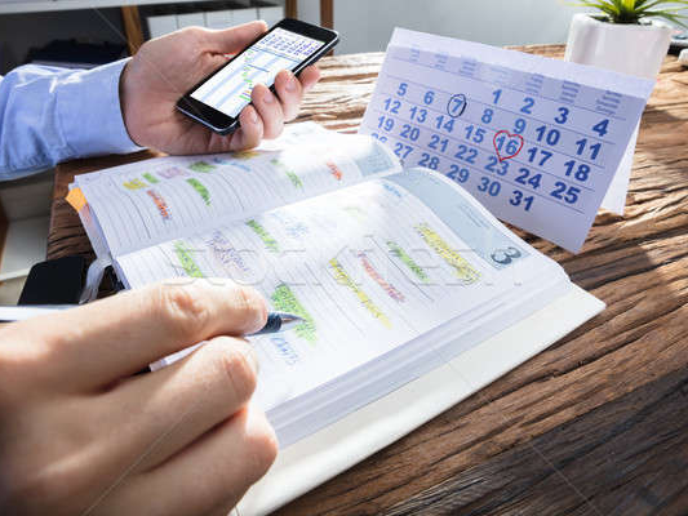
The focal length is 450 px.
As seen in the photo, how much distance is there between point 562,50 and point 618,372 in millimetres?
839

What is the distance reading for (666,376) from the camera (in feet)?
0.84

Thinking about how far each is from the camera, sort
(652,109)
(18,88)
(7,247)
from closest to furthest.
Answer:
(18,88) < (652,109) < (7,247)

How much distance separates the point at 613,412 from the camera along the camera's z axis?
0.78 ft

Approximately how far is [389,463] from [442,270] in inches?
5.3

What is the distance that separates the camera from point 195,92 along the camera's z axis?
1.57 ft

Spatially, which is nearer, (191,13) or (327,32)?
(327,32)

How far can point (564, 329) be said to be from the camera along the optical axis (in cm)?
28

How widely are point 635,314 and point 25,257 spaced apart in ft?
4.91

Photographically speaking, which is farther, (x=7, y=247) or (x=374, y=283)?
(x=7, y=247)

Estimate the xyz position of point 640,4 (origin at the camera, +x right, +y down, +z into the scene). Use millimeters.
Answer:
(372, -317, 567)

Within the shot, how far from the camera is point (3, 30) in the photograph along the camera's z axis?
109 cm

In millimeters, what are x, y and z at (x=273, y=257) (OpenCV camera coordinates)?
(-47, 0, 300)

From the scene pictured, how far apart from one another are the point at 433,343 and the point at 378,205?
0.13 metres

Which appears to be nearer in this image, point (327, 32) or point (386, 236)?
point (386, 236)

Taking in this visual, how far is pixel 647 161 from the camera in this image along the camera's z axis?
501mm

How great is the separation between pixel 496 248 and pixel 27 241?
146 cm

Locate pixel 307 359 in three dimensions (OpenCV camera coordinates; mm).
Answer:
(-19, 53, 237)

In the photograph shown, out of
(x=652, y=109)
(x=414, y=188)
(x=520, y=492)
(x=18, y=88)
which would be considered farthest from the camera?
(x=652, y=109)

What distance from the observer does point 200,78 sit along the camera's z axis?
52 cm

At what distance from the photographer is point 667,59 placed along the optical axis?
0.89 meters

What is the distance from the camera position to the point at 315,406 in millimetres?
221

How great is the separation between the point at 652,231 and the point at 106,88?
0.55 meters
